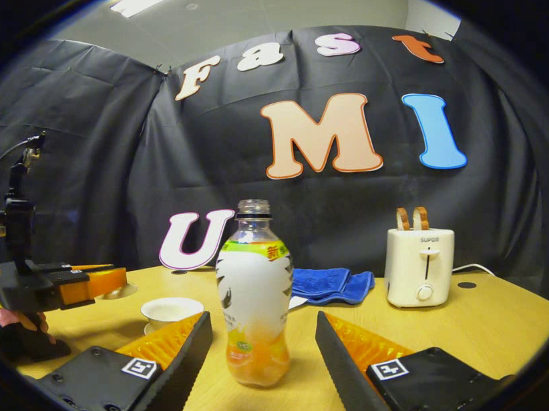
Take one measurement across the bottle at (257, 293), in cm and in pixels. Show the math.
Actual size ≈ 6.2 cm
Endpoints: (218, 293), (291, 293)
Apparent size = 291 - 218 = 73 px
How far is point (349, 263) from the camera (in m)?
0.625
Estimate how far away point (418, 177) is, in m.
0.516
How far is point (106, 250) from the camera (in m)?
0.785
